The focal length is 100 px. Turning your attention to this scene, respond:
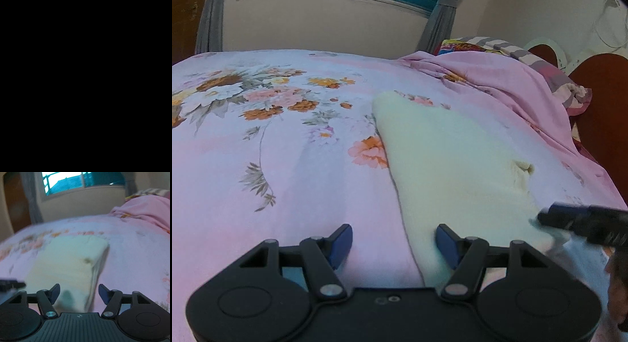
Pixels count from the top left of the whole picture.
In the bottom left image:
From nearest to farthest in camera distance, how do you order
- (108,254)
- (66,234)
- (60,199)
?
(108,254) < (66,234) < (60,199)

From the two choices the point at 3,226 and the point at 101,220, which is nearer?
the point at 101,220

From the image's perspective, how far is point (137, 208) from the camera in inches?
18.54

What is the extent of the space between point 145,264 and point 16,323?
25.3 centimetres

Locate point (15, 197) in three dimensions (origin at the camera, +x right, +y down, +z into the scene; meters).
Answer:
(-1.588, -1.437, 1.511)

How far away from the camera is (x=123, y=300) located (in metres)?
0.081

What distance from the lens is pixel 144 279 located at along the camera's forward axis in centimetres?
17.1

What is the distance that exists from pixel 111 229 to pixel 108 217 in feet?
1.149

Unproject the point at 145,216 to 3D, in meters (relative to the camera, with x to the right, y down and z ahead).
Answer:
(0.331, -0.224, 0.421)

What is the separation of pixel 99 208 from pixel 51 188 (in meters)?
1.041

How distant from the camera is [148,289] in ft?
0.481

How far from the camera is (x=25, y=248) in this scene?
0.423 meters

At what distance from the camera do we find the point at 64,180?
138.1 centimetres

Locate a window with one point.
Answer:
(65, 182)

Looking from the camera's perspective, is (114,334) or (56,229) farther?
(56,229)

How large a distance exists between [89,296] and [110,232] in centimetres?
32.2

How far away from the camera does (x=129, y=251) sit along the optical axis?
0.261 m

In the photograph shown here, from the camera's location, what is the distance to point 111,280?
0.601 feet
